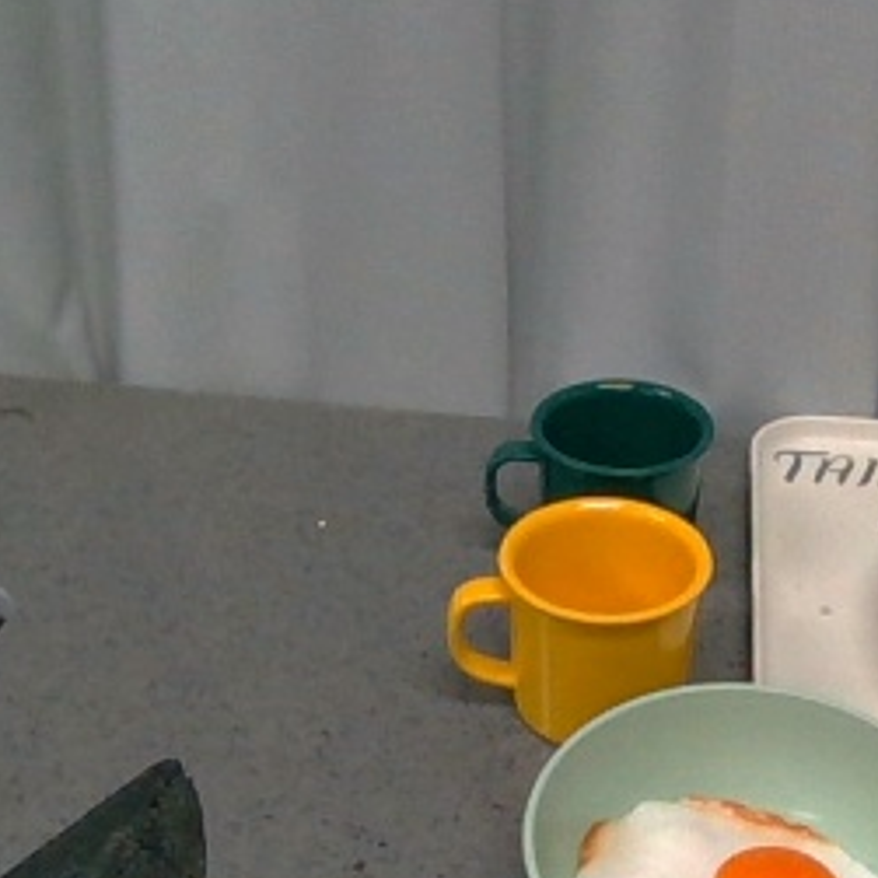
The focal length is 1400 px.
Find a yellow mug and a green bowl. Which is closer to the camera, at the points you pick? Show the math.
Yellow mug: at (603, 575), depth: about 54.2 cm
Green bowl: at (781, 750), depth: about 46.7 cm
Comparison: 46.7 < 54.2
Closer: green bowl
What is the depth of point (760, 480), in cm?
68.3
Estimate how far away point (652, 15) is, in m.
0.624
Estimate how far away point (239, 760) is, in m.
0.510
